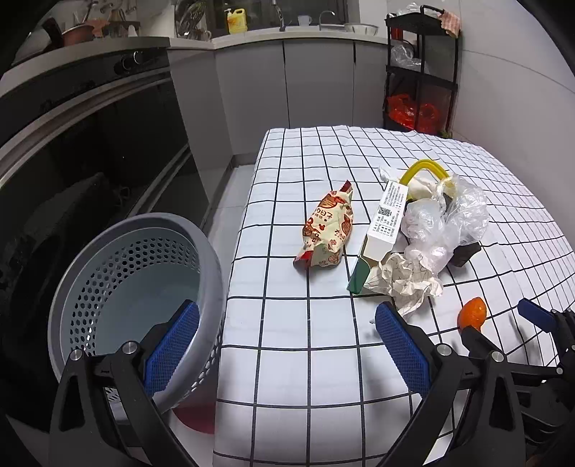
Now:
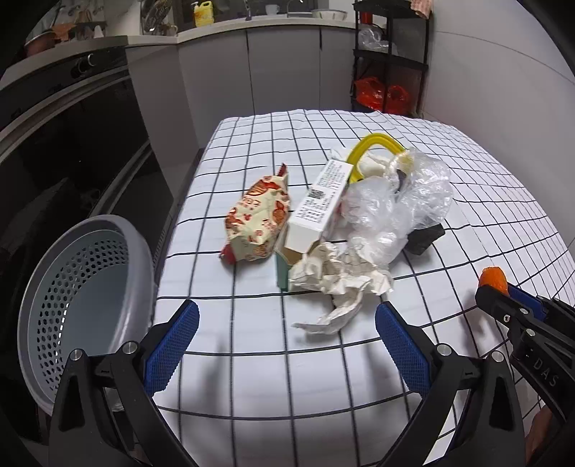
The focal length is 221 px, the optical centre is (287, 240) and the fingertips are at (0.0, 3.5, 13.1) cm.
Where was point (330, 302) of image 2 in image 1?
[391, 304]
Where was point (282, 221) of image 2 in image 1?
[348, 233]
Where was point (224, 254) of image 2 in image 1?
[302, 259]
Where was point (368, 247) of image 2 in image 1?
[426, 258]
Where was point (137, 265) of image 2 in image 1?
[209, 265]
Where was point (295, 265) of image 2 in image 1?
[370, 271]
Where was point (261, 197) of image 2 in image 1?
[332, 210]
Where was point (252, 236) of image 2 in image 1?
[330, 245]
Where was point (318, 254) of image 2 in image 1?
[390, 262]
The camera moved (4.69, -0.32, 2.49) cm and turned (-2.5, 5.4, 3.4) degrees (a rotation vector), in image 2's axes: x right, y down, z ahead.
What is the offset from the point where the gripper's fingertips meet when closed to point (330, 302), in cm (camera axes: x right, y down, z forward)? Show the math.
Same point in image 1: (391, 304)
Lens distortion: too large to triangulate
Depth ≈ 16.4 cm
Right of the camera ≈ 3.3 cm
Down from the camera ≈ 4.8 cm
From the fingertips = (right, down, depth) − fingertips = (3.3, 4.8, 16.4) − (0.0, 3.5, 13.1) = (3.3, 1.3, 3.3) cm
Between the fingers? no
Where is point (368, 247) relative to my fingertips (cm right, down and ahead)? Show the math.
Same point in image 1: (426, 258)
Lens distortion: too large to triangulate
Depth ≈ 15.3 cm
Right of the camera ≈ 5.9 cm
Down from the camera ≈ 0.5 cm
From the fingertips = (right, down, depth) − fingertips = (5.9, 0.5, 15.3) − (0.0, 3.5, 13.1) = (5.9, -3.0, 2.2) cm
Between the fingers? no
